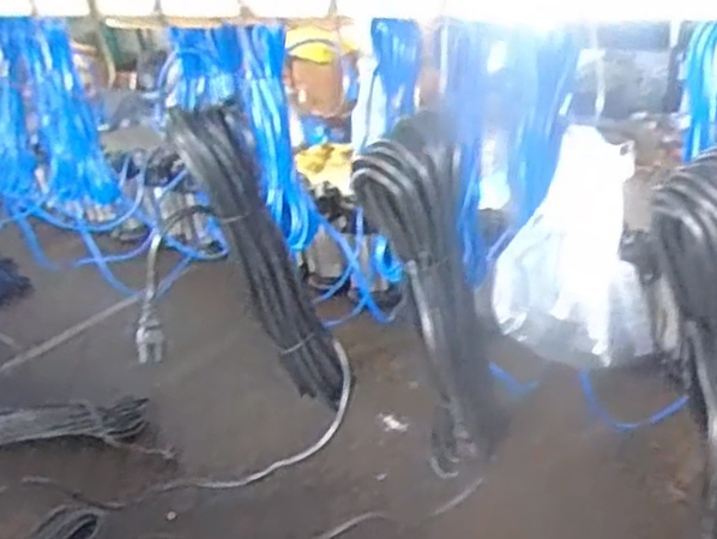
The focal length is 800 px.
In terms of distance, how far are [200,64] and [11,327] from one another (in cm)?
70.5

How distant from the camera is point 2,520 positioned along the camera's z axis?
3.725ft

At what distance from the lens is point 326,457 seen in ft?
4.056

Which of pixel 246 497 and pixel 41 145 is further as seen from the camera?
pixel 41 145

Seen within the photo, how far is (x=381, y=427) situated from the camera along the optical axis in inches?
51.35

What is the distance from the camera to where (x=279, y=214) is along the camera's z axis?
1.251 metres

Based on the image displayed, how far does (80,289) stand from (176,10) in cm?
105.8

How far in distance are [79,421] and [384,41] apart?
83.0 cm

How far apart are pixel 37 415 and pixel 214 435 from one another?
0.944ft

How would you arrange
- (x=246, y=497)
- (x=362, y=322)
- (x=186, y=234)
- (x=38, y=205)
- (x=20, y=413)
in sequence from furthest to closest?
(x=38, y=205) > (x=186, y=234) > (x=362, y=322) > (x=20, y=413) > (x=246, y=497)

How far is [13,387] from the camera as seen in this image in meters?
1.602

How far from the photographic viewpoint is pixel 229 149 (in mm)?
733

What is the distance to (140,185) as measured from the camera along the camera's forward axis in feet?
6.468

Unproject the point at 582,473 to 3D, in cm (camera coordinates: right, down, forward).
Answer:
(27.1, 24.7, 93.8)

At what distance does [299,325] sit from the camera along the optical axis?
837mm

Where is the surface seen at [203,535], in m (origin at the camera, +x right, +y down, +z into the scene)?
(-0.216, 0.375, 1.140)

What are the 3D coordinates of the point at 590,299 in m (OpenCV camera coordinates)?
(0.166, 0.021, 0.557)

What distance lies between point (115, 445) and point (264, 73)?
655 mm

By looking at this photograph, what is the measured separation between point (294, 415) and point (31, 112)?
81.7cm

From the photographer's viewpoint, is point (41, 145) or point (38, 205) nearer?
point (41, 145)

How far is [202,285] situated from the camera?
157.3 cm

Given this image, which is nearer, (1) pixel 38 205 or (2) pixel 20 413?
(2) pixel 20 413

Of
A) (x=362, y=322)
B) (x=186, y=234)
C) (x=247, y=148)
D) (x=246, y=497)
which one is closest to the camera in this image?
(x=247, y=148)
